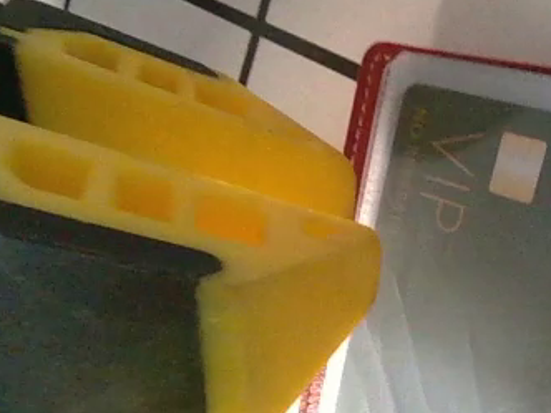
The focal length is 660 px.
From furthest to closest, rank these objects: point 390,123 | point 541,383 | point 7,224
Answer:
point 390,123, point 541,383, point 7,224

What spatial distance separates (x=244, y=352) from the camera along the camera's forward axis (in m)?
0.084

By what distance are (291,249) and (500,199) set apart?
0.147 feet

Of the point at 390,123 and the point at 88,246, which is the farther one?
the point at 390,123

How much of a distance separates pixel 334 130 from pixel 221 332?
0.085 meters

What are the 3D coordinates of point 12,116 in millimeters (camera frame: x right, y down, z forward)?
(-43, -14, 113)

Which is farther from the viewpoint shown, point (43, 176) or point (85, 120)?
point (85, 120)

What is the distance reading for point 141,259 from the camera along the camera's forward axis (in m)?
0.076

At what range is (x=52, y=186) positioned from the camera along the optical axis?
89 millimetres

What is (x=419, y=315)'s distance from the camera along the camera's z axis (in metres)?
0.127

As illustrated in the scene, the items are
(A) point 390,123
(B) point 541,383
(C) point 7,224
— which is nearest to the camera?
(C) point 7,224

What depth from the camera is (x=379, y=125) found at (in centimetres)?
13.8

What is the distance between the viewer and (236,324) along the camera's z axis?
0.266 ft

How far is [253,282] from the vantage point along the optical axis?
0.081 m

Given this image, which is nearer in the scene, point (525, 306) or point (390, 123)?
point (525, 306)

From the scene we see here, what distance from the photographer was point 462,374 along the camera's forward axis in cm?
12.1

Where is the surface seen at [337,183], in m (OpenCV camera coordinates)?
(0.012, -0.004, 0.123)

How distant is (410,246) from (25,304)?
0.076 m

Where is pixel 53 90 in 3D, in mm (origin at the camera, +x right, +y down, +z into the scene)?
(-35, -19, 111)

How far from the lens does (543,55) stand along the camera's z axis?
119 mm

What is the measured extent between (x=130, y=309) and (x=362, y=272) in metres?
0.040

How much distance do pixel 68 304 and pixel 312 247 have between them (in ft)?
0.111

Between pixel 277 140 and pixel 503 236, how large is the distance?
4.4 centimetres
